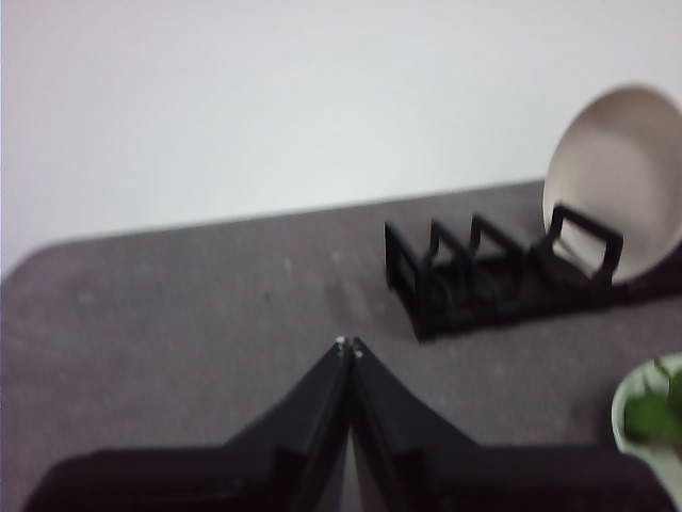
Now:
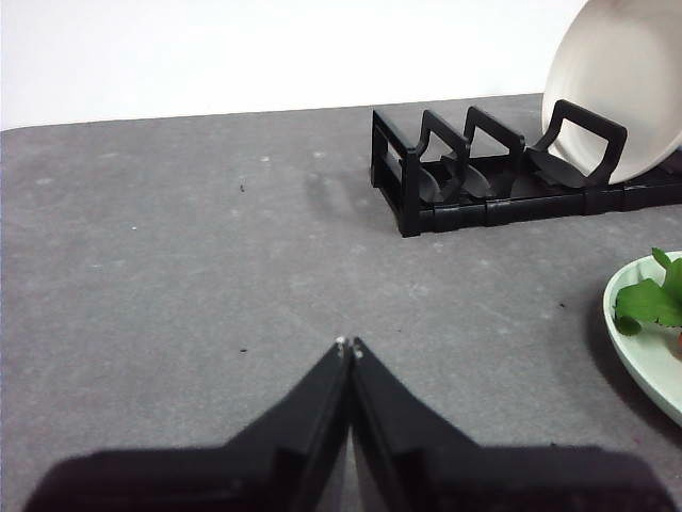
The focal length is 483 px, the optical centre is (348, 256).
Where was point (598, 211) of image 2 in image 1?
[605, 307]
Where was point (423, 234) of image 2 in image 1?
[439, 338]
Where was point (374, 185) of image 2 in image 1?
[390, 287]
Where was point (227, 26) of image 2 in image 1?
[250, 142]
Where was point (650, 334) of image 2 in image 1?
[660, 445]
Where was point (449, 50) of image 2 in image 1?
[453, 148]
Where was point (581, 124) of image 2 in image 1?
[581, 224]
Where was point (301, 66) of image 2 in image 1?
[317, 171]
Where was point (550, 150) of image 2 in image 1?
[554, 247]
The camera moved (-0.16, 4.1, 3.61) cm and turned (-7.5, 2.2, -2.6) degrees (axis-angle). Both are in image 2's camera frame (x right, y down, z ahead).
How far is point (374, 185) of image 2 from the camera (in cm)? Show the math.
Match in image 1: (390, 287)
Lens distortion: small
With the camera's turn undone = (390, 287) rotated by (7.5, -2.2, 2.6) degrees = (371, 225)
Shift in y = 225 - 185 = 40 px
Pixels from centre = 225 - 256 = -31 px
Depth = (focal length × move down - pixels from centre × move ahead) / shift = (483 × 4.1 - (-31) × 3.61) / 40 = (1980.3 - (-111.91)) / 40 = 2092.21 / 40 = 52.3 cm
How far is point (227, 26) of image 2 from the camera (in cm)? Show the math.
Match in image 1: (250, 142)
Lens distortion: small
With the camera's turn undone = (250, 142) rotated by (7.5, -2.2, 2.6) degrees = (233, 66)
Shift in y = 66 - 26 = 40 px
Pixels from centre = 66 - 256 = -190 px
Depth = (focal length × move down - pixels from centre × move ahead) / shift = (483 × 4.1 - (-190) × 3.61) / 40 = (1980.3 - (-685.9)) / 40 = 2666.2 / 40 = 66.7 cm
